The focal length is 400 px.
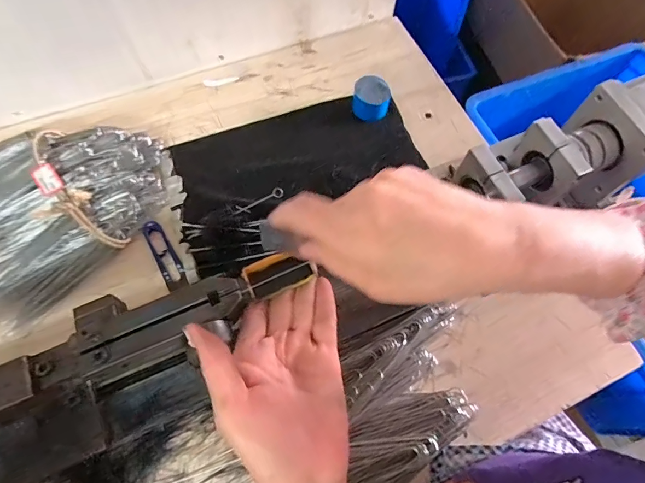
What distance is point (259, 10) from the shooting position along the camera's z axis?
55.1 cm

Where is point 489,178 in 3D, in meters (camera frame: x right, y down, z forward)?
(0.136, -0.051, 0.319)

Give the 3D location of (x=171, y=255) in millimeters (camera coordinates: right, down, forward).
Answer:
(-176, 16, 478)

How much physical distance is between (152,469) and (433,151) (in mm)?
487

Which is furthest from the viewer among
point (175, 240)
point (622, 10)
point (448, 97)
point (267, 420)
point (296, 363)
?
point (622, 10)

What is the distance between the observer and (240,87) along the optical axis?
578mm

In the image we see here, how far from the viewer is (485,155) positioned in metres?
0.327

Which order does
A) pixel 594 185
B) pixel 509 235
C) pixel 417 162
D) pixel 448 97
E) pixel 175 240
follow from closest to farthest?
pixel 509 235 → pixel 594 185 → pixel 175 240 → pixel 417 162 → pixel 448 97

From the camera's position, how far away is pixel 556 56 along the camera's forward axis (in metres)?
1.096

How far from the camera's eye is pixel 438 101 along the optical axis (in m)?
0.586

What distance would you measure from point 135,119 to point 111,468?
0.423 meters

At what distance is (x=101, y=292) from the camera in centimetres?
46.0

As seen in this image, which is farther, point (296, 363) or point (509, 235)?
point (296, 363)

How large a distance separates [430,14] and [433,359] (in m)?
1.208

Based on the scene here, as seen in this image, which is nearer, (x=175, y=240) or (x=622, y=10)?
(x=175, y=240)

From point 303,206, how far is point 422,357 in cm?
27.9

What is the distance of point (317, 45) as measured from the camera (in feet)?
2.042

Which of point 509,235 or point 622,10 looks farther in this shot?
point 622,10

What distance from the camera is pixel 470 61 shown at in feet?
4.053

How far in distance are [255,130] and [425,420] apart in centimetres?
41.4

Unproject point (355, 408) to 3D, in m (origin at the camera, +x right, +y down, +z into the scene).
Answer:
(0.034, 0.167, 0.399)

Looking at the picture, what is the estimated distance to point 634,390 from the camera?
21.54 inches

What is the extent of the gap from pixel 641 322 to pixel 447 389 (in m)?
0.238
